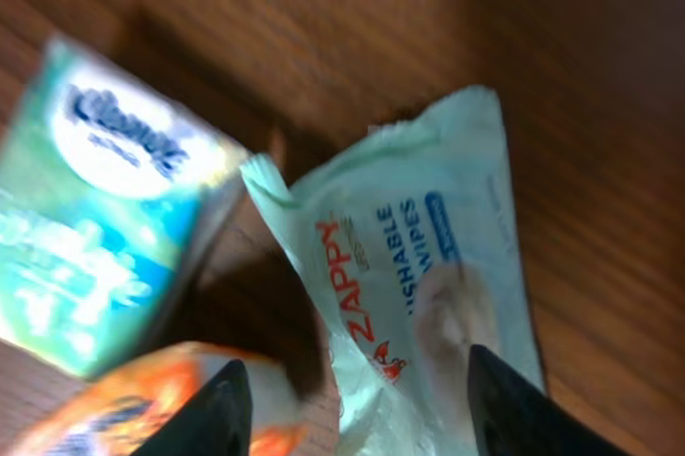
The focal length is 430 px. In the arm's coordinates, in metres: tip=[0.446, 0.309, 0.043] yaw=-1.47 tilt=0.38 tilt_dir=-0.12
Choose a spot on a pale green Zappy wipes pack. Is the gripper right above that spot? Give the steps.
Pale green Zappy wipes pack: at (416, 277)
Where the gripper would land: (340, 368)
Error right in the image ≈ 0.017 m
Error up in the image ≈ 0.024 m
Image right, in the arm's axes = (cos(yaw), sin(yaw)) = (cos(-1.47), sin(-1.47)) = (0.101, -0.995)
Image up, in the arm's axes = (-sin(yaw), cos(yaw)) = (0.995, 0.101)
Move = error right × image right + error up × image up = 0.017 × (0.101, -0.995) + 0.024 × (0.995, 0.101) = (0.026, -0.014) m
Goal = tip + move = (0.446, 0.309) + (0.026, -0.014) = (0.472, 0.295) m
Distance to move = √(0.026² + (-0.014)²) = 0.030 m
Lined up (within 0.02 m)? 0.030 ≥ 0.02, so no
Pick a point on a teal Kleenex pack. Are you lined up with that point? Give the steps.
Teal Kleenex pack: at (75, 224)
Where the gripper would land: (340, 368)
Error right in the image ≈ -0.062 m
Error up in the image ≈ 0.036 m
Image right, in the arm's axes = (cos(yaw), sin(yaw)) = (cos(-1.47), sin(-1.47)) = (0.101, -0.995)
Image up, in the arm's axes = (-sin(yaw), cos(yaw)) = (0.995, 0.101)
Move = error right × image right + error up × image up = -0.062 × (0.101, -0.995) + 0.036 × (0.995, 0.101) = (0.030, 0.065) m
Goal = tip + move = (0.446, 0.309) + (0.030, 0.065) = (0.476, 0.374) m
Distance to move = √(0.030² + 0.065²) = 0.072 m
Lined up (within 0.02 m)? 0.072 ≥ 0.02, so no
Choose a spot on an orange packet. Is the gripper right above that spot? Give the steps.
Orange packet: at (128, 421)
Where the gripper would land: (340, 368)
Error right in the image ≈ -0.047 m
Error up in the image ≈ -0.006 m
Image right, in the arm's axes = (cos(yaw), sin(yaw)) = (cos(-1.47), sin(-1.47)) = (0.101, -0.995)
Image up, in the arm's axes = (-sin(yaw), cos(yaw)) = (0.995, 0.101)
Move = error right × image right + error up × image up = -0.047 × (0.101, -0.995) + (-0.006) × (0.995, 0.101) = (-0.011, 0.046) m
Goal = tip + move = (0.446, 0.309) + (-0.011, 0.046) = (0.435, 0.355) m
Distance to move = √((-0.011)² + 0.046²) = 0.047 m
Lined up (within 0.02 m)? 0.047 ≥ 0.02, so no
